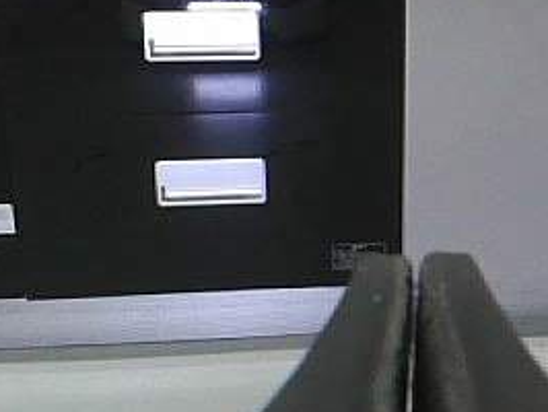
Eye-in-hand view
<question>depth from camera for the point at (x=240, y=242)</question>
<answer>About 1.675m</answer>
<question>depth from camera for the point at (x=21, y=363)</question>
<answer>About 1.767m</answer>
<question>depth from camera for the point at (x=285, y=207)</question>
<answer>About 1.640m</answer>
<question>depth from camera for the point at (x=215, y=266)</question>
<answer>About 1.701m</answer>
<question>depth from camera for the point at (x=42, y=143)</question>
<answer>About 1.601m</answer>
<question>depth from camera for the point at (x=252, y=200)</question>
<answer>About 1.638m</answer>
